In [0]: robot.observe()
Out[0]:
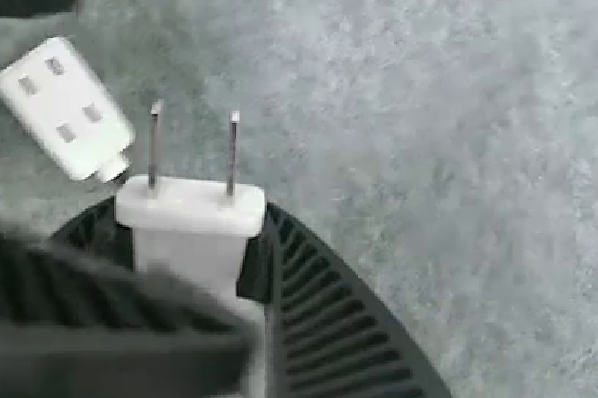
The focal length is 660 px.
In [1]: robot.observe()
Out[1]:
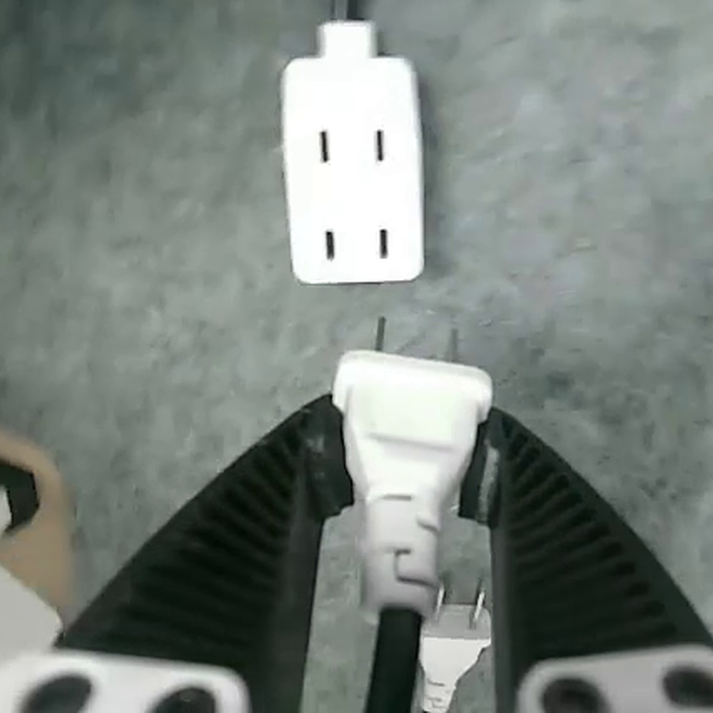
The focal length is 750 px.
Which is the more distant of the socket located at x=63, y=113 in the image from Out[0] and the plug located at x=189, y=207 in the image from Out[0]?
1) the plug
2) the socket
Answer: 2
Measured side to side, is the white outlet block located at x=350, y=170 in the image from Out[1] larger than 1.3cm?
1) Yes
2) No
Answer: 1
